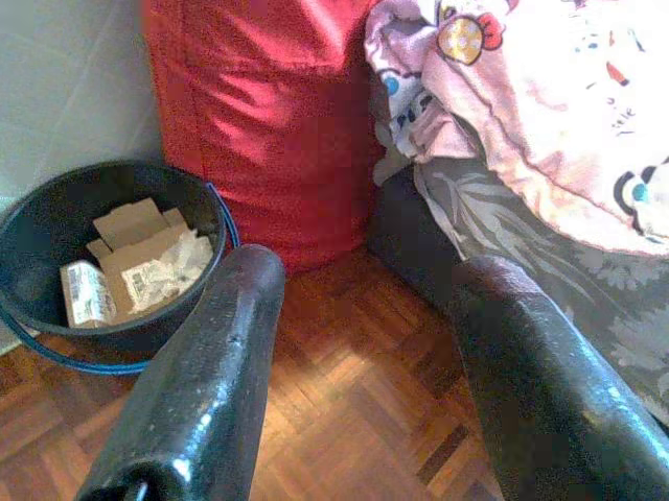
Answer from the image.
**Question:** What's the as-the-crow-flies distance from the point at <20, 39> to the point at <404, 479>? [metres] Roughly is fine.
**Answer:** roughly 0.83 metres

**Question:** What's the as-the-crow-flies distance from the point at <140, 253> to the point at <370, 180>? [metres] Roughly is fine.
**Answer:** roughly 0.45 metres

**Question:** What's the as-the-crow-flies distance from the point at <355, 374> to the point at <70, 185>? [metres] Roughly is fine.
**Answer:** roughly 0.58 metres

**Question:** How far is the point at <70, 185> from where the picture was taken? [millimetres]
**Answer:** Maybe 643 millimetres.

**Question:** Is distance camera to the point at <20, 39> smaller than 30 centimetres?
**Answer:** no

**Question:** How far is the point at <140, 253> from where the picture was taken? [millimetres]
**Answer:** 739 millimetres.

